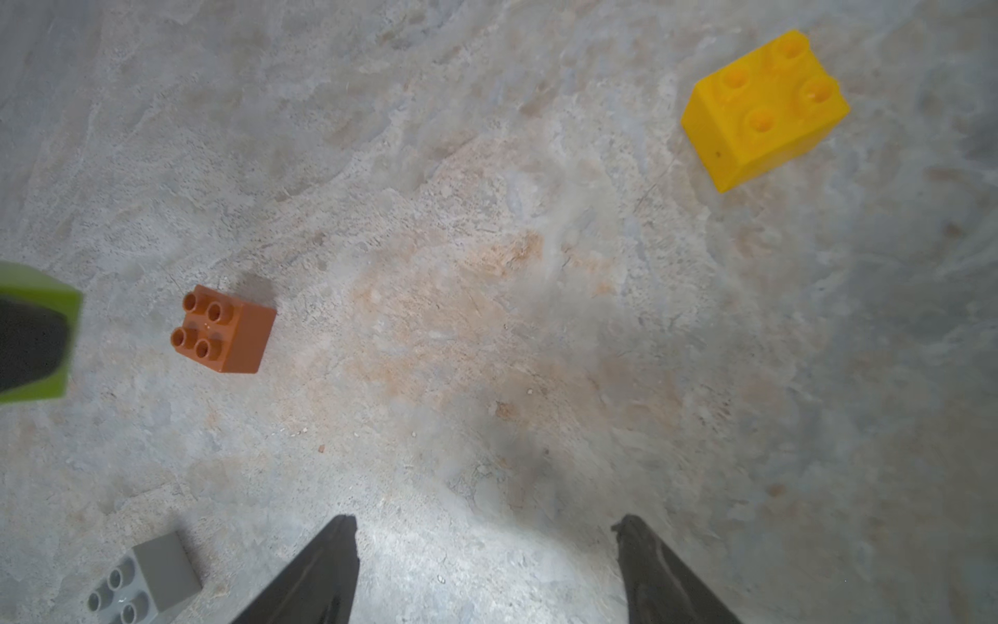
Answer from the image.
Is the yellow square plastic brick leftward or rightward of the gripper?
right

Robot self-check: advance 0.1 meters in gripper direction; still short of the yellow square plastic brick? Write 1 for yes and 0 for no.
0

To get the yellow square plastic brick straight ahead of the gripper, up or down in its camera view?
up

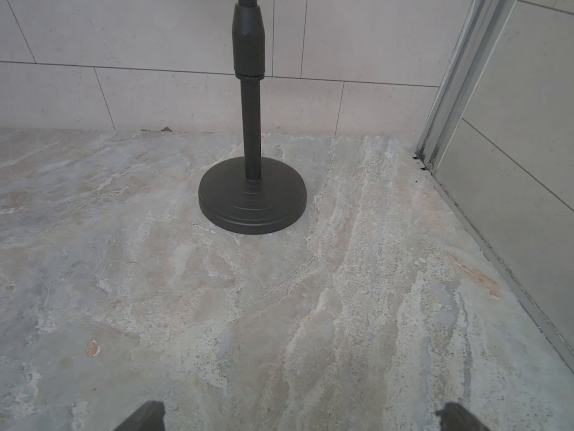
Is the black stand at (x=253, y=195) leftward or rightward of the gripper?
left

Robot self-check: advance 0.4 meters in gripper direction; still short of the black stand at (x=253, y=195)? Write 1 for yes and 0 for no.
0

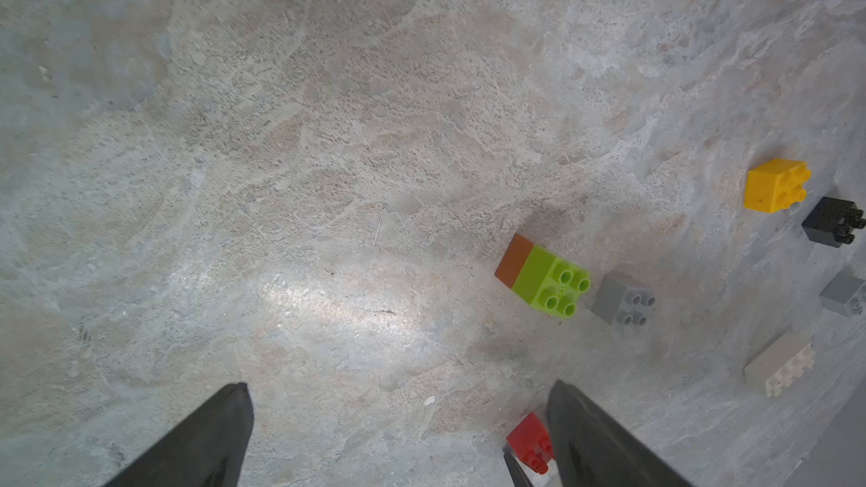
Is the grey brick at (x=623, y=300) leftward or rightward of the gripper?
right

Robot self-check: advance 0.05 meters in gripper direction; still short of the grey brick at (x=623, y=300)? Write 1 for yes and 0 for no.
1

